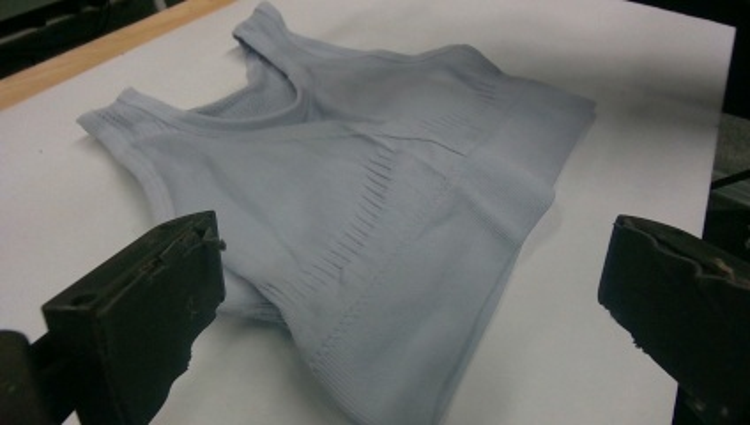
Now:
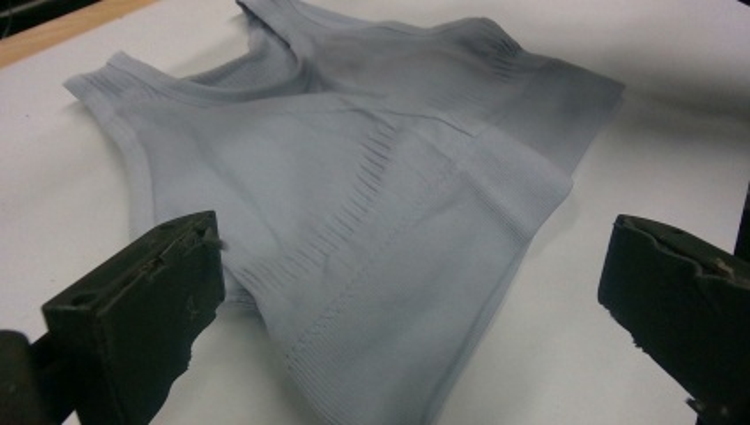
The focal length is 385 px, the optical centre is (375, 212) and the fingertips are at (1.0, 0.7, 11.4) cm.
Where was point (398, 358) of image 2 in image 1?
[410, 357]
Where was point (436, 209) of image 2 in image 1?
[435, 223]
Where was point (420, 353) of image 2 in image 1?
[429, 352]
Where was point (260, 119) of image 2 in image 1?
[269, 147]
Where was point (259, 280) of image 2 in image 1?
[282, 293]
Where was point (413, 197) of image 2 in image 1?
[414, 212]
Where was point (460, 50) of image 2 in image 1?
[446, 75]
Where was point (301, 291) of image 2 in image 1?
[321, 301]
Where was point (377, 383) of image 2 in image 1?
[394, 380]
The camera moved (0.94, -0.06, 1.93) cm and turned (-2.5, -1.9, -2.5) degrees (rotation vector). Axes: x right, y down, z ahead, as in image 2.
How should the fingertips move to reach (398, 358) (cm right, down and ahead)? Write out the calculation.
Match in image 1: (410, 357)
Lens distortion: small
With the camera's turn undone = (410, 357) rotated by (2.5, 1.9, 2.5) degrees = (416, 340)
Shift in x = 416 - 398 = 18 px
Pixels from centre = 416 - 375 = 41 px
Depth = (focal length * move right - pixels from centre * move ahead) / shift = (385 * 0.94 - 41 * 1.93) / 18 = (361.9 - 79.13) / 18 = 282.77 / 18 = 15.7 cm
Right of the camera = (x - centre x) * depth / focal length = (398 - 375) * 15.7 / 385 = 0.9 cm
Down from the camera = (y - centre y) * depth / focal length = (358 - 212) * 15.7 / 385 = 6.0 cm
From the fingertips = (right, down, depth) - fingertips = (0.9, 6.0, 15.7) - (1.0, 0.7, 11.4) = (-0.1, 5.3, 4.3) cm
Between the fingers? no
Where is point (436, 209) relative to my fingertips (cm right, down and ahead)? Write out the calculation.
Match in image 1: (435, 223)
Lens distortion: small
With the camera's turn undone = (435, 223) rotated by (2.5, 1.9, 2.5) degrees = (448, 209)
Shift in x = 448 - 436 = 12 px
Pixels from centre = 448 - 375 = 73 px
Depth = (focal length * move right - pixels from centre * move ahead) / shift = (385 * 0.94 - 73 * 1.93) / 12 = (361.9 - 140.89) / 12 = 221.01 / 12 = 18.4 cm
Right of the camera = (x - centre x) * depth / focal length = (436 - 375) * 18.4 / 385 = 2.9 cm
Down from the camera = (y - centre y) * depth / focal length = (209 - 212) * 18.4 / 385 = -0.1 cm
From the fingertips = (right, down, depth) - fingertips = (2.9, -0.1, 18.4) - (1.0, 0.7, 11.4) = (1.9, -0.8, 7.0) cm
Between the fingers? no
